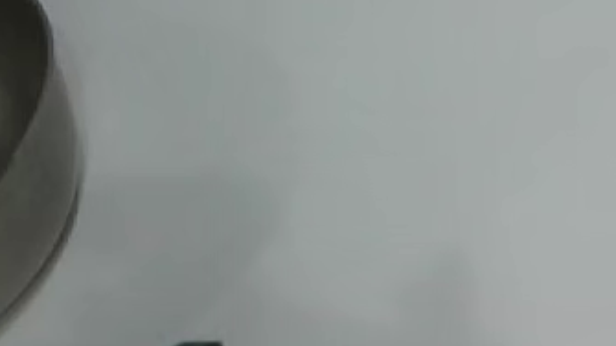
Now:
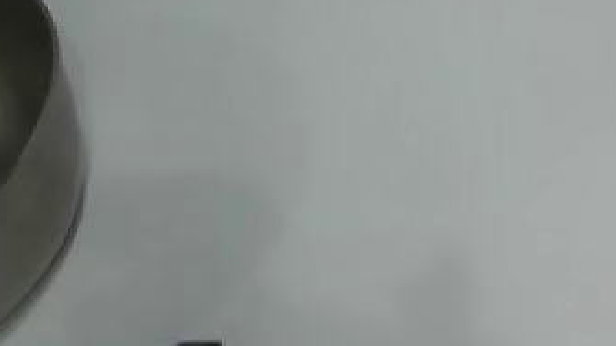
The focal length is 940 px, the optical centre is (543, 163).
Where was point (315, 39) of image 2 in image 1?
[313, 38]
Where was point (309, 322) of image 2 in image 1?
[306, 321]
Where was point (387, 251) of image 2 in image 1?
[384, 249]
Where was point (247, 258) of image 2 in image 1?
[244, 257]
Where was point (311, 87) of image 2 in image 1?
[309, 85]
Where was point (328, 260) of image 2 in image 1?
[325, 259]
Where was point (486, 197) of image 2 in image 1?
[484, 196]
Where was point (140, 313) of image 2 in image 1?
[136, 312]
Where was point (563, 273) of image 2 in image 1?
[562, 272]
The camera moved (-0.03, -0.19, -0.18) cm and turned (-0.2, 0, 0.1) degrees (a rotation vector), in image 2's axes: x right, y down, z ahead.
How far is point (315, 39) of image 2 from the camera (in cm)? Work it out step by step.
Match in image 1: (313, 38)
Lens distortion: small
Corrected for the turn = (313, 38) rotated by (0.2, 0, -0.1) degrees = (313, 35)
Shift in y = 35 - 39 = -4 px, too small to triangulate
Estimated depth ≈ 49.3 cm
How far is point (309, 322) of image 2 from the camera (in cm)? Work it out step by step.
Match in image 1: (306, 321)
Lens distortion: small
Corrected for the turn = (306, 321) rotated by (0.2, 0, -0.1) degrees = (306, 318)
Shift in y = 318 - 322 = -4 px, too small to triangulate
Estimated depth ≈ 38.1 cm
